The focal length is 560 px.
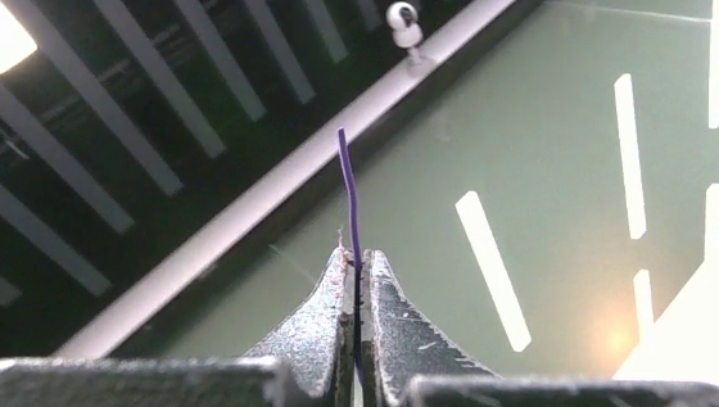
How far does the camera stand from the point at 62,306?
5.038 feet

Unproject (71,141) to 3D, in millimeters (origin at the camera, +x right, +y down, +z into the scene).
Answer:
(-770, -165, 1472)

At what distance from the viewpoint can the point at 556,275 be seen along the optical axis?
0.913m

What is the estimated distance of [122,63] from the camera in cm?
146.6

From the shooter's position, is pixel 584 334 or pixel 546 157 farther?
pixel 546 157

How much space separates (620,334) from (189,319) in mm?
932

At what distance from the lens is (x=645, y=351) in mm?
776

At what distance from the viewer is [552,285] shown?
35.60 inches

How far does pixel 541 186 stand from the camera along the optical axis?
3.454ft

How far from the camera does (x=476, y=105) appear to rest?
1.288 m

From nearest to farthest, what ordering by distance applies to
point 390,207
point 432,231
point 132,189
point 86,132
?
point 432,231 → point 390,207 → point 86,132 → point 132,189

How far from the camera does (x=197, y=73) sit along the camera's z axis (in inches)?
62.02

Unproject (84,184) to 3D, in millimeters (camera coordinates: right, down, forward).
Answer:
(-746, -52, 1495)

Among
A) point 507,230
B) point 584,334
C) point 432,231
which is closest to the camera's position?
point 584,334

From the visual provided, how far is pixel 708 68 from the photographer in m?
1.063

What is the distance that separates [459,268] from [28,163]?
3.789 ft

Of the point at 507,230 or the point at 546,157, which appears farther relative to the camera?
the point at 546,157

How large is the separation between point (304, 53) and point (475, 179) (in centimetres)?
84.3

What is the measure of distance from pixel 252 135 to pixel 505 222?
93.6 centimetres

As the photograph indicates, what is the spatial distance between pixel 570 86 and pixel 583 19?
0.253m

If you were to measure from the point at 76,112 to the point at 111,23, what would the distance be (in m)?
0.251

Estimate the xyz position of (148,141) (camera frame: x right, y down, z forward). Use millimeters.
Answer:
(-603, -176, 1576)

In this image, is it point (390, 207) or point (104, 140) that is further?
point (104, 140)
